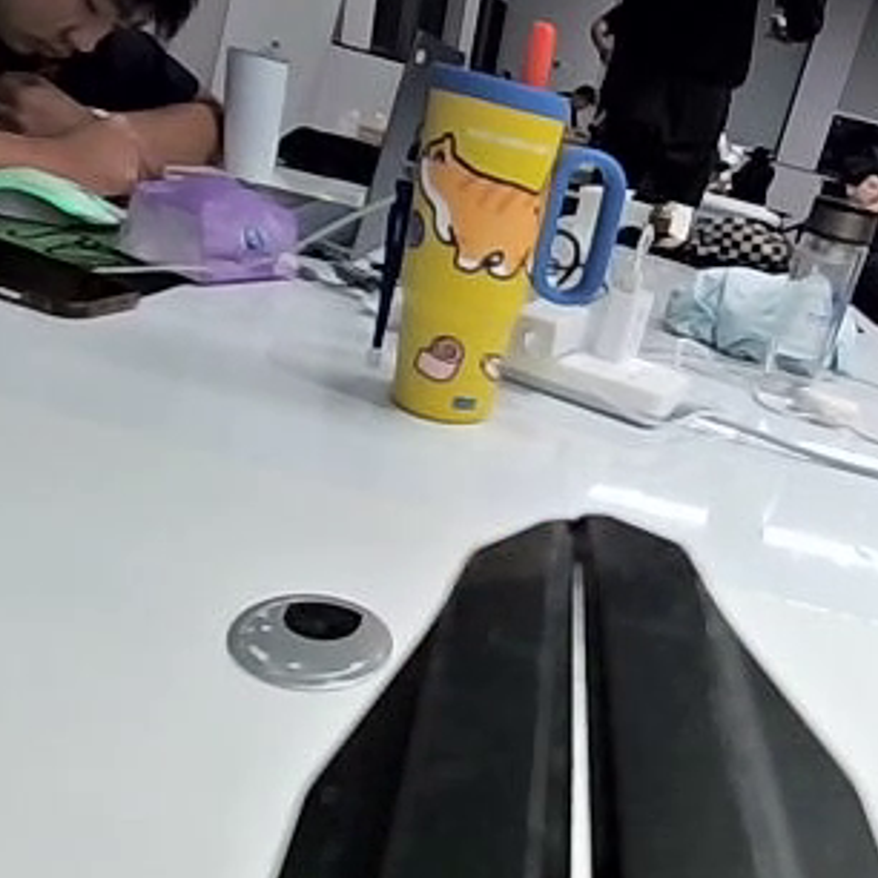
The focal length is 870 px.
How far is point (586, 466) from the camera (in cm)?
55.1
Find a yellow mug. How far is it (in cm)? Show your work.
Pixel: (492, 170)
Endpoints: (481, 419), (536, 91)
Size in the image = sqrt((536 - 481)^2 + (419 - 91)^2) = 333 px
Actual size: about 19.8 cm
Distance from the camera = focal length * actual size / size in the image = 870 * 19.8 / 333 = 51.7 cm
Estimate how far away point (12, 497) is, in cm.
36.0
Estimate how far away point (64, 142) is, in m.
0.869
